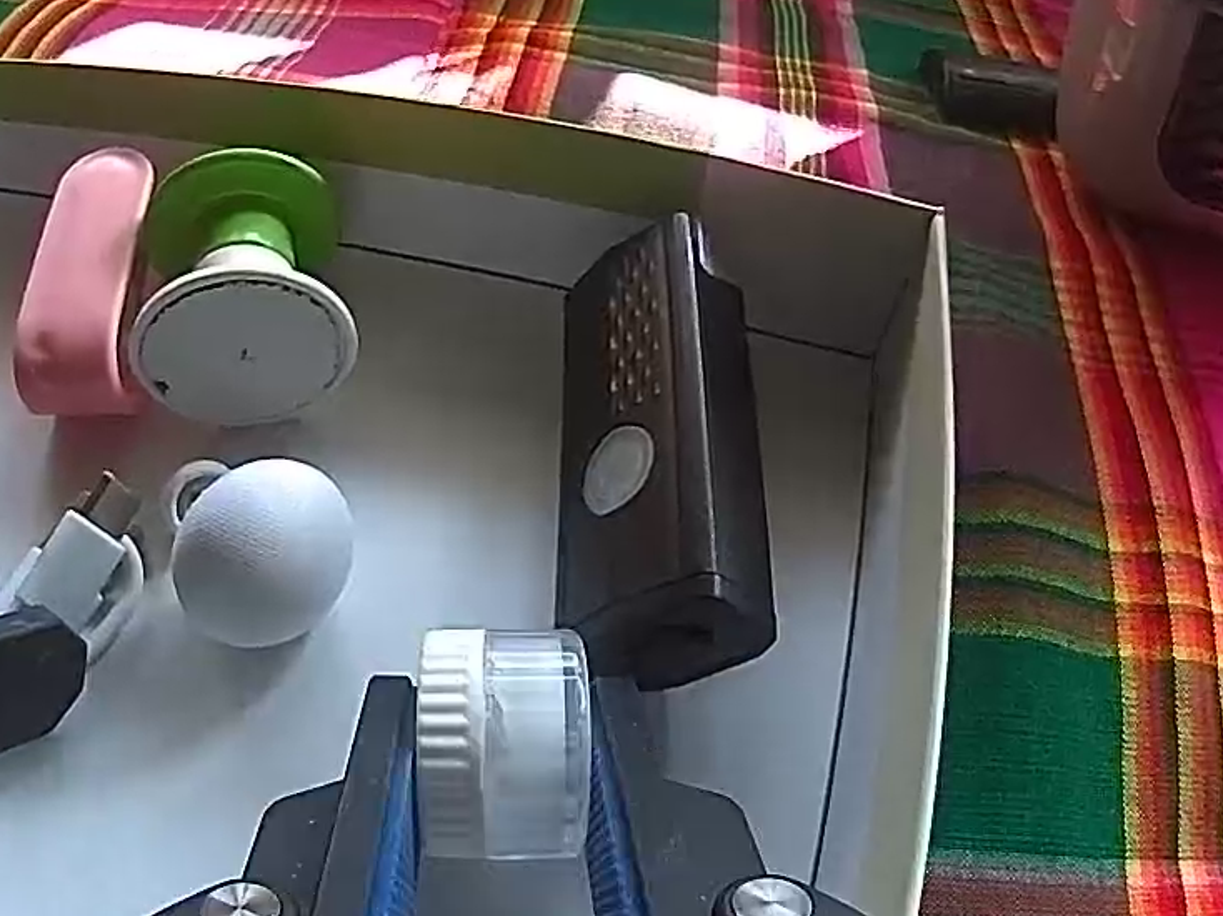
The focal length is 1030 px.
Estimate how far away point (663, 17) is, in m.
0.250
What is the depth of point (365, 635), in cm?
14.1
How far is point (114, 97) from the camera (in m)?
0.173
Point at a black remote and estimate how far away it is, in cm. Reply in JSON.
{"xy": [667, 565], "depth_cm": 11.7}
